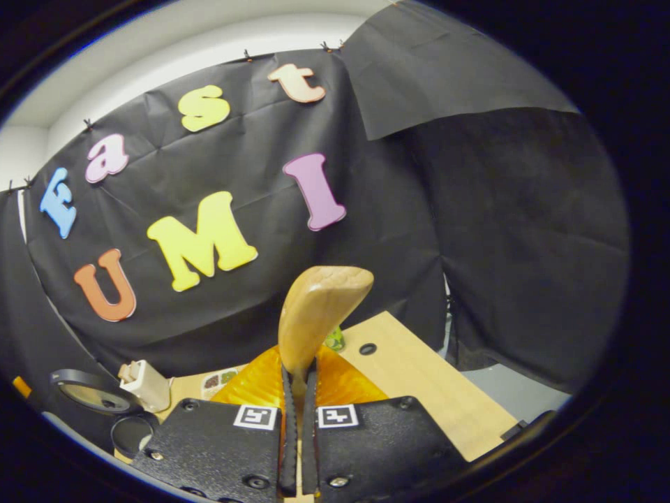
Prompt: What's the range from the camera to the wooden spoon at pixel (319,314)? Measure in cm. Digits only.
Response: 9.0

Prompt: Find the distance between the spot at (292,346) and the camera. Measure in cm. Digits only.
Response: 9.7

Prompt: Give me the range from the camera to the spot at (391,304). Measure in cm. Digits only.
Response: 96.1

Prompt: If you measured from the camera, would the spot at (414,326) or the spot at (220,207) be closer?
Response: spot at (220,207)

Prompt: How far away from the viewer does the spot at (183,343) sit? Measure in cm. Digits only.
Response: 67.8

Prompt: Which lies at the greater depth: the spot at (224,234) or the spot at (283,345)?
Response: spot at (224,234)

